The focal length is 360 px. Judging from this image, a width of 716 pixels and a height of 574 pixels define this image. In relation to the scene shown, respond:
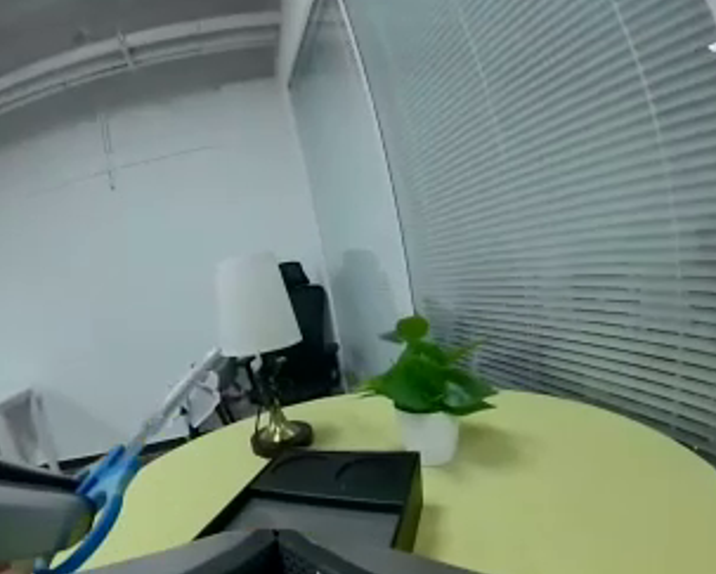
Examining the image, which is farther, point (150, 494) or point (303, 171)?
point (303, 171)

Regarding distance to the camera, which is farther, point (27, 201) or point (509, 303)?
point (27, 201)

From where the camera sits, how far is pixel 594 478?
42.8 centimetres

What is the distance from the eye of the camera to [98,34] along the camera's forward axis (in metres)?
2.01

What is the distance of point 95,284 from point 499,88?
2.60m

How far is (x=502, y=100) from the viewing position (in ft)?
2.64

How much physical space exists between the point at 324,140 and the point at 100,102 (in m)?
1.85

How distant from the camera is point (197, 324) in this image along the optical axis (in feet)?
7.73

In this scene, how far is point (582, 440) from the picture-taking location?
0.53 m

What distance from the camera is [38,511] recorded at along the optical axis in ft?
0.29

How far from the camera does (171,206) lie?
2337 mm

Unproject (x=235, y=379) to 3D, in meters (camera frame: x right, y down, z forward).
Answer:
(-0.781, 0.588, 2.137)

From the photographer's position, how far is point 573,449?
511mm

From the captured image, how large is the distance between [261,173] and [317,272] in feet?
2.78

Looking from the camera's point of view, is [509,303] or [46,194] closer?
[509,303]

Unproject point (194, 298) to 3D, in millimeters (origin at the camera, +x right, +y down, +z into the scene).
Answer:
(-1151, 63, 2360)

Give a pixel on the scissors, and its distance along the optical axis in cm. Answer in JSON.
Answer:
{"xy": [90, 490], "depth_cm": 12.2}

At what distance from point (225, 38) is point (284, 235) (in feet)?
4.68
